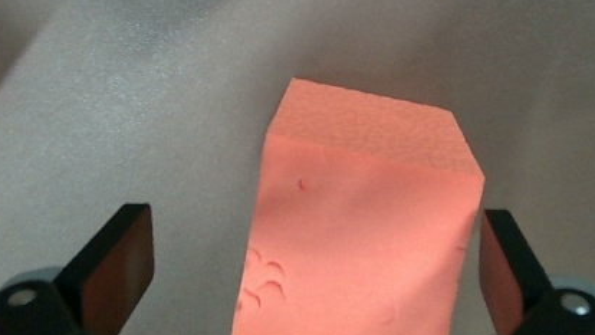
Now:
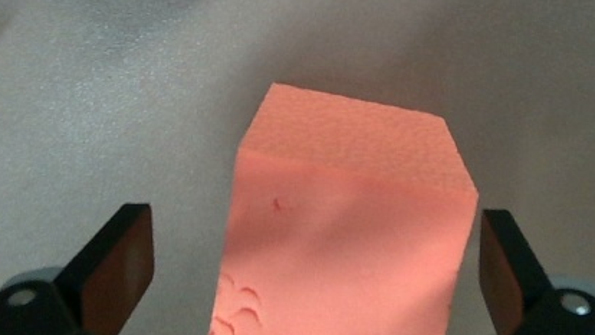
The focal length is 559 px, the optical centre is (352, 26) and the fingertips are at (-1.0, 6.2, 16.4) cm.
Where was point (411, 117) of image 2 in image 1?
[422, 110]
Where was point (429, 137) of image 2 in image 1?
[438, 128]
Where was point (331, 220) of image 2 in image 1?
[350, 200]
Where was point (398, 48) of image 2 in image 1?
[410, 46]
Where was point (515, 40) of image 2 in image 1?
[518, 40]
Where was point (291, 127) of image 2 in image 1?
[312, 116]
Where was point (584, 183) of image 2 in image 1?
[584, 174]
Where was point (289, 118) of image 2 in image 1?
[310, 109]
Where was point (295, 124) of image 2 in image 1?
[315, 114]
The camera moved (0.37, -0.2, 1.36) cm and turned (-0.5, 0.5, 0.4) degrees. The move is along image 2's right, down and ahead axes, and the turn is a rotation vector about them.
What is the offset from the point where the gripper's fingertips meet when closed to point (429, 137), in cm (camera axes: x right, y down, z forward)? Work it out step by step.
Same point in image 1: (438, 128)
Lens distortion: small
Corrected for the turn = (438, 128) rotated by (0.5, -0.5, -0.4) degrees = (434, 122)
Disparity in y = 122 - 137 = -15 px
Pixels from centre = 122 - 26 = 96 px
Depth = (focal length × move down - pixels from centre × move ahead) / disparity = (559 × (-0.2) - 96 × 1.36) / (-15) = (-111.8 - 130.56) / (-15) = -242.36 / (-15) = 16.2 cm
Right of the camera = (x - centre x) × depth / focal length = (429 - 352) × 16.2 / 559 = 2.2 cm
Down from the camera = (y - centre y) × depth / focal length = (137 - 26) × 16.2 / 559 = 3.2 cm
From the fingertips = (right, down, depth) - fingertips = (2.2, 3.2, 16.2) - (-1.0, 6.2, 16.4) = (3.2, -3.0, -0.2) cm
Would the fingertips close on that exact spot? no
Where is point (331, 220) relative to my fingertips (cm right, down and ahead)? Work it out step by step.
Same point in image 1: (350, 200)
Lens distortion: small
Corrected for the turn = (350, 200) rotated by (0.5, -0.5, -0.4) degrees = (346, 195)
Disparity in y = 195 - 220 = -25 px
Pixels from centre = 195 - 26 = 169 px
Depth = (focal length × move down - pixels from centre × move ahead) / disparity = (559 × (-0.2) - 169 × 1.36) / (-25) = (-111.8 - 229.84) / (-25) = -341.64 / (-25) = 13.7 cm
Right of the camera = (x - centre x) × depth / focal length = (331 - 352) × 13.7 / 559 = -0.5 cm
Down from the camera = (y - centre y) × depth / focal length = (220 - 26) × 13.7 / 559 = 4.8 cm
From the fingertips = (right, down, depth) - fingertips = (-0.5, 4.8, 13.7) - (-1.0, 6.2, 16.4) = (0.5, -1.4, -2.7) cm
Would the fingertips close on that exact spot? maybe
